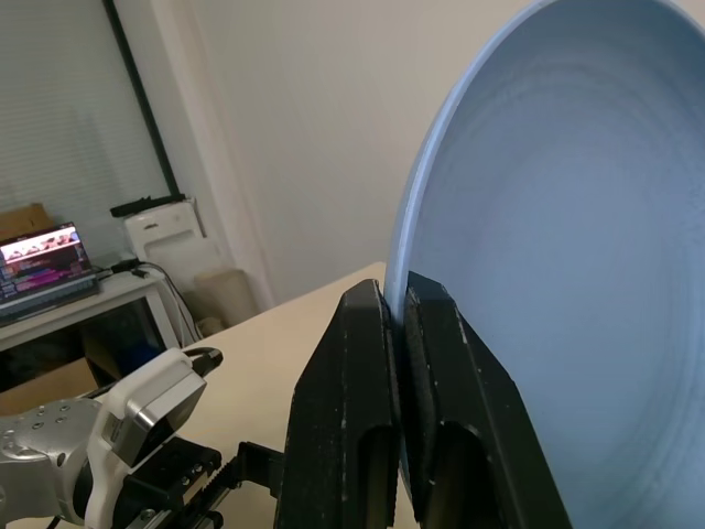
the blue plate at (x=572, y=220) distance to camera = 5.6 inches
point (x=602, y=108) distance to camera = 5.6 inches
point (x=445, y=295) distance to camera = 3.1 inches
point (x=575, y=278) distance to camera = 5.6 inches
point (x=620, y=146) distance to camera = 5.9 inches
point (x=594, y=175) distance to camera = 5.7 inches
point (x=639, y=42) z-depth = 5.3 inches
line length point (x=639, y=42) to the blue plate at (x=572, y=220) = 2.3 inches
